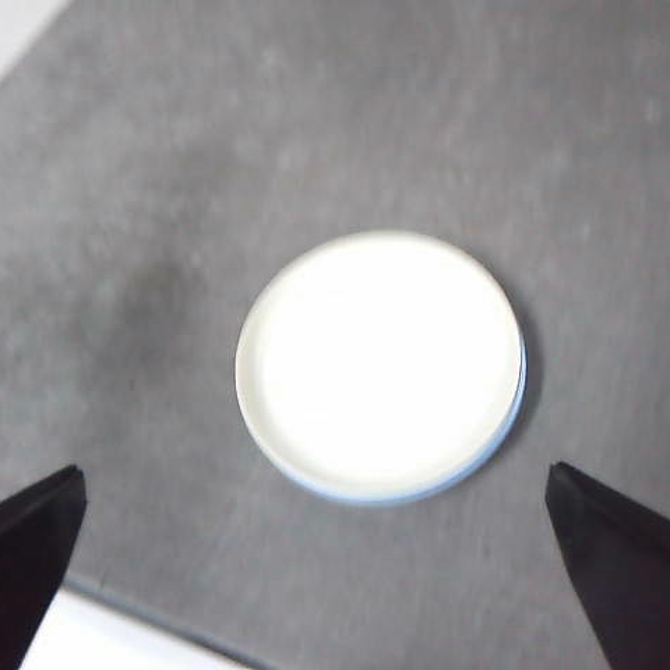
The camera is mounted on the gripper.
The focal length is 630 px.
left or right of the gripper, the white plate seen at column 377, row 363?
It's right for the white plate seen at column 377, row 363.
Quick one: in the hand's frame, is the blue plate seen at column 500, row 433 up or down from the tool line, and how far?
Go 0.13 metres down.
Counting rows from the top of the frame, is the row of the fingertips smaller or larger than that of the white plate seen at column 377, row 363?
The row number is larger for the fingertips.
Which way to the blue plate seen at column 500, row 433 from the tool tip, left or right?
Right for the blue plate seen at column 500, row 433.
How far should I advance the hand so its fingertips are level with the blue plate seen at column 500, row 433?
Roughly 0.25 metres ahead of the tips.
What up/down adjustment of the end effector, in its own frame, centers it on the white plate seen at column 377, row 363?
It's 0.12 metres down in the gripper's frame.
